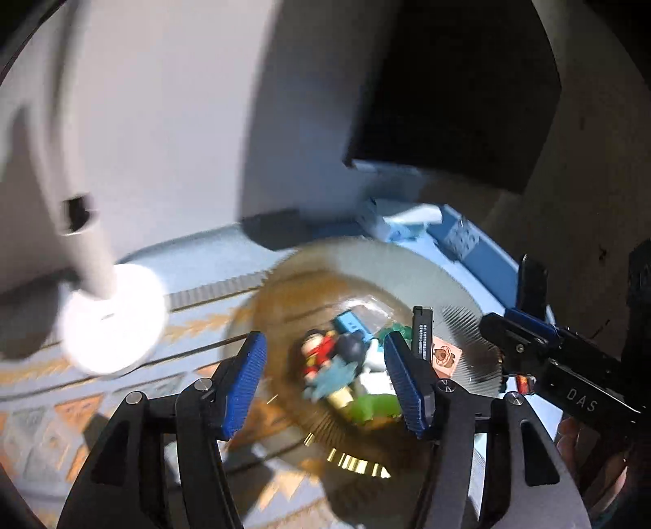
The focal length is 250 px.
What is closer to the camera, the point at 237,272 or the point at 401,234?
the point at 237,272

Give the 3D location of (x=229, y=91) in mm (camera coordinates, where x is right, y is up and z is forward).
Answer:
(-106, 205, 215)

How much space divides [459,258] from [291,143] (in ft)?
1.342

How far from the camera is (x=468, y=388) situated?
0.747 ft

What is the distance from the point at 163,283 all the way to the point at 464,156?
1.669 ft

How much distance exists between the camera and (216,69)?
0.186m

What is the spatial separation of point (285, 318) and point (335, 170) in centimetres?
25.6

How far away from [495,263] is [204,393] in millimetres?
524

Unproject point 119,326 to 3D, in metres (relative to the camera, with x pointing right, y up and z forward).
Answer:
(-0.219, -0.059, 0.199)

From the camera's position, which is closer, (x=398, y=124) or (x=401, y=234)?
(x=398, y=124)

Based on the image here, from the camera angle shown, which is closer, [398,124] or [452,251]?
[398,124]

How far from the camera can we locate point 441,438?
0.052 m

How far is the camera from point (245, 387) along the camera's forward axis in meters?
0.084

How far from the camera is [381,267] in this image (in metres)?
0.332

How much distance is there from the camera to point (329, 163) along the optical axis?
14.52 inches

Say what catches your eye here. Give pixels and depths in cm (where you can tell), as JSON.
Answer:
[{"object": "amber ribbed glass plate", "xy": [459, 293]}, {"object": "patterned mat", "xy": [61, 407]}, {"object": "pink tile", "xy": [445, 358], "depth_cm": 23.9}, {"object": "black rectangular lighter", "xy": [421, 334], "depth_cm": 24.6}]

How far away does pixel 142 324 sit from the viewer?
212 millimetres

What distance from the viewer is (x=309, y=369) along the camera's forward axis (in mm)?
207
